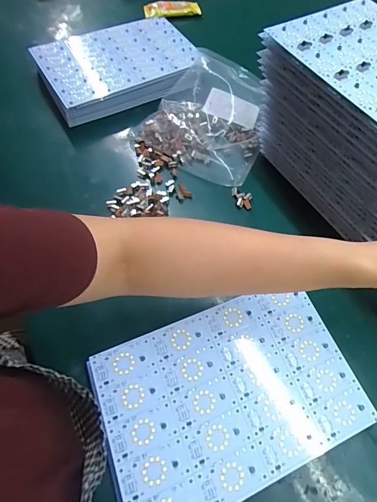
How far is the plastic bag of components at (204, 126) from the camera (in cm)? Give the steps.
Opposite edges: (163, 97), (257, 156)
Physical size ≈ 17.8 cm
Size in pixels = sqrt((257 - 163)^2 + (156 - 97)^2) = 111 px
Focal length ≈ 360 px
Depth = focal length * physical size / size in pixels = 360 * 17.8 / 111 = 57.7 cm
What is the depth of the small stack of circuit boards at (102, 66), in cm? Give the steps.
Opposite edges: (45, 88), (193, 44)
Physical size ≈ 26.9 cm
Size in pixels = sqrt((193 - 45)^2 + (88 - 44)^2) = 154 px
Depth = focal length * physical size / size in pixels = 360 * 26.9 / 154 = 62.9 cm
